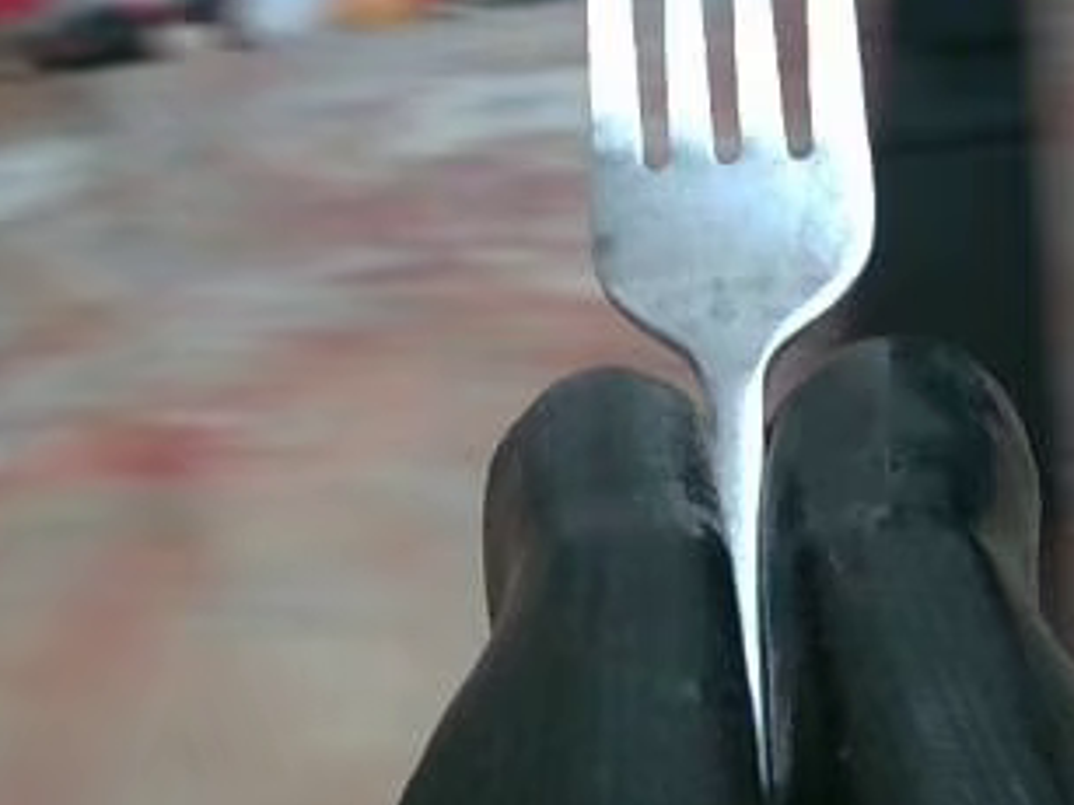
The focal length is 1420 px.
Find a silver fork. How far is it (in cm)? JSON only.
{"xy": [722, 257], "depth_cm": 11.1}
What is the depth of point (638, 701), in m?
0.066
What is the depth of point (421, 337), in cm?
41.1
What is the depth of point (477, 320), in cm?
41.8
